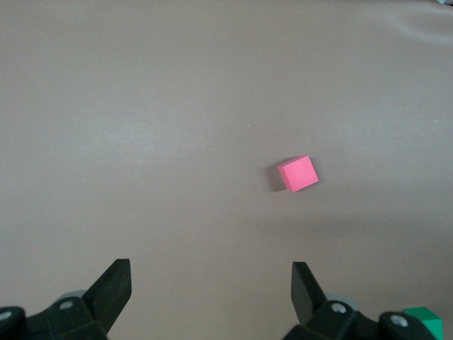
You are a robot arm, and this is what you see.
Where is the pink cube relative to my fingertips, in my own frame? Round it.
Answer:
right 16cm; up 3cm; forward 42cm
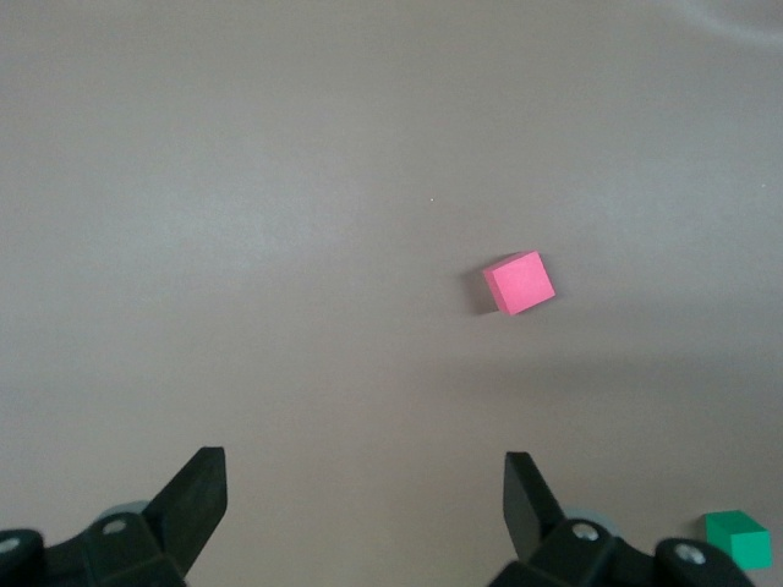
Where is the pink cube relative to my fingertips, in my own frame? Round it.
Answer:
right 16cm; up 5cm; forward 41cm
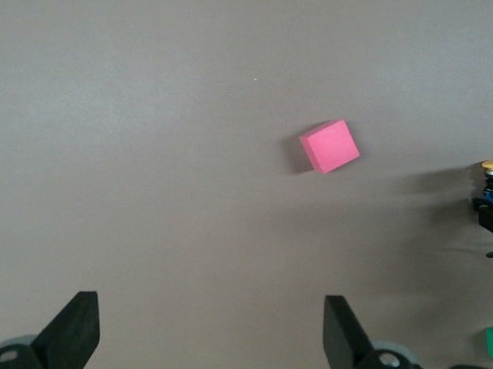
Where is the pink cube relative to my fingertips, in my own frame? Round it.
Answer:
right 15cm; up 6cm; forward 40cm
